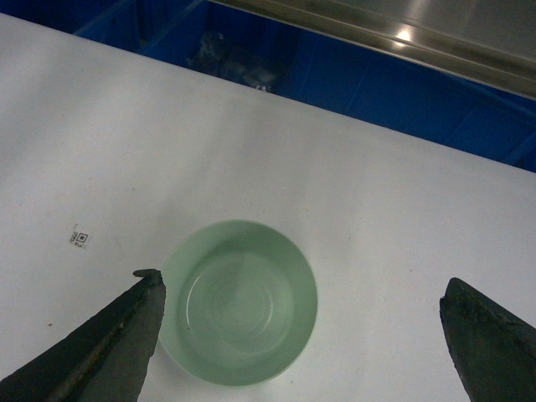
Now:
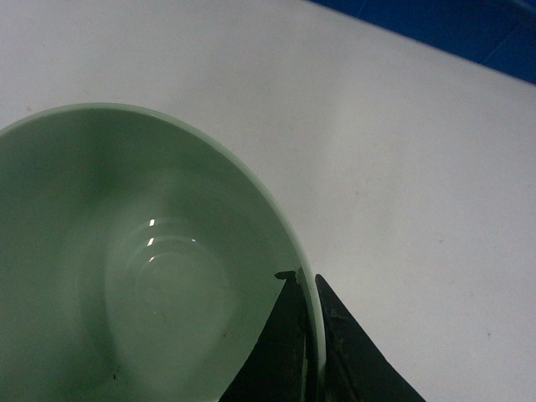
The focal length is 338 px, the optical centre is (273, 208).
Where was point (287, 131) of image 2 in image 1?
[302, 206]
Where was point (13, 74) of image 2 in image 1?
[133, 177]
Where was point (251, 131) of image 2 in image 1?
[279, 206]
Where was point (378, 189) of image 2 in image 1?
[365, 242]
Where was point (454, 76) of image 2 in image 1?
[417, 162]
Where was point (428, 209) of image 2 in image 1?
[400, 255]
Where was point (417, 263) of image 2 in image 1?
[393, 292]
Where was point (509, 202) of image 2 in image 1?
[459, 248]
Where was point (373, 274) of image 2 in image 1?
[363, 299]
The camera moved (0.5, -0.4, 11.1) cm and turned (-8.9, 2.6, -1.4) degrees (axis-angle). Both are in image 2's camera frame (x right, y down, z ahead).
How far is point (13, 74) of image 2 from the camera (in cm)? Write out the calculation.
Match in image 1: (133, 177)
Lens distortion: small
Without the rotation = (133, 177) rotated by (8.9, -2.6, 1.4) degrees = (112, 118)
Parallax in x = 112 − 13 = 99 px
Pixels from centre = 112 − 273 = -161 px
Depth = (focal length × move right − pixels from centre × move ahead) / parallax = (338 × 0.5 − (-161) × 11.1) / 99 = (169 − (-1787.1)) / 99 = 1956.1 / 99 = 19.8 cm
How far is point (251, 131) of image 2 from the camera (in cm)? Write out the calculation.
Match in image 1: (279, 206)
Lens distortion: small
Without the rotation = (279, 206) rotated by (8.9, -2.6, 1.4) degrees = (264, 153)
Parallax in y = 153 − 131 = 22 px
Pixels from centre = 153 − 208 = -55 px
Depth = (focal length × move down − pixels from centre × move ahead) / parallax = (338 × (-0.4) − (-55) × 11.1) / 22 = (-135.2 − (-610.5)) / 22 = 475.3 / 22 = 21.6 cm
